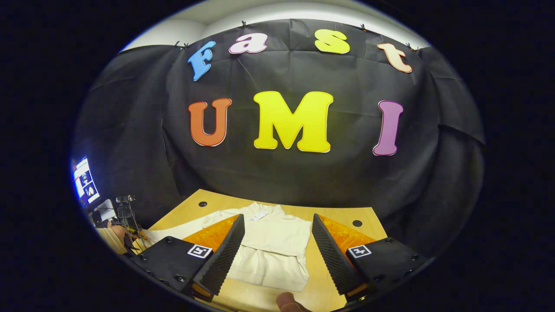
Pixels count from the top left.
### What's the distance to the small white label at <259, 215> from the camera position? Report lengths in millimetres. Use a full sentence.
The small white label at <259, 215> is at a depth of 655 mm.

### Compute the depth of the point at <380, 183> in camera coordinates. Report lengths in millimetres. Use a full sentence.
The point at <380, 183> appears at a camera distance of 629 mm.

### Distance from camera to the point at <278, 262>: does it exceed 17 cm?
Yep.

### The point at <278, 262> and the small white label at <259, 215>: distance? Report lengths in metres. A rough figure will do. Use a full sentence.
As the crow flies, the point at <278, 262> to the small white label at <259, 215> is 0.31 m.

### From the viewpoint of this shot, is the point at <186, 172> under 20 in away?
Nope.

